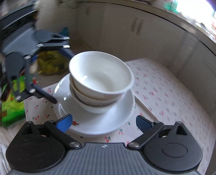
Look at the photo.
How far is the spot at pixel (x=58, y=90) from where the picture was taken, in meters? approx. 0.214 m
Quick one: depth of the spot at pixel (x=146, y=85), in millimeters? approx. 322 mm
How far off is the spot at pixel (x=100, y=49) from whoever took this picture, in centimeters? approx. 115.7 cm
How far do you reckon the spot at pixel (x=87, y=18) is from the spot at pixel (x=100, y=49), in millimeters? approx. 518 mm
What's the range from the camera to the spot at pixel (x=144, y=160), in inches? approx. 1.5 in
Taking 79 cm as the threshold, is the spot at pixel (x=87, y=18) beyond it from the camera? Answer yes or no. yes
